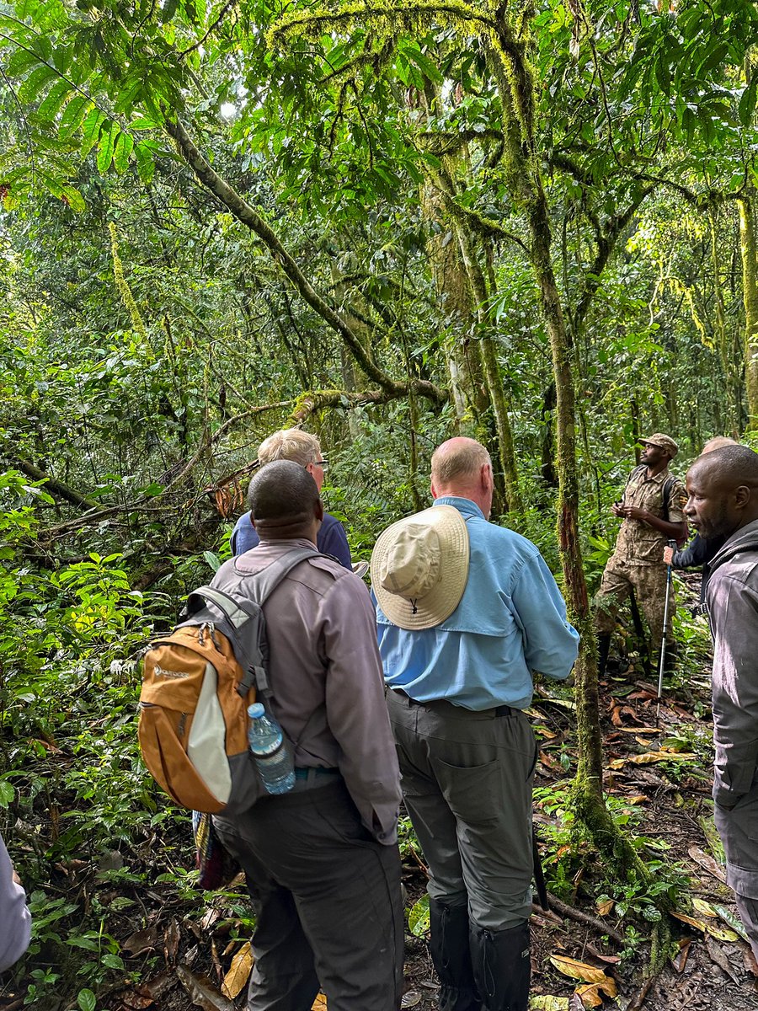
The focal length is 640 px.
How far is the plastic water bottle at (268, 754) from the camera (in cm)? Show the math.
Edge pixels: (254, 703), (285, 794)
Physical size ≈ 30.3 cm
Size in pixels = √((285 − 254)² + (794 − 703)²) = 96 px
Distance = focal length × physical size ÷ size in pixels = 640 × 30.3 ÷ 96 = 202.0 cm
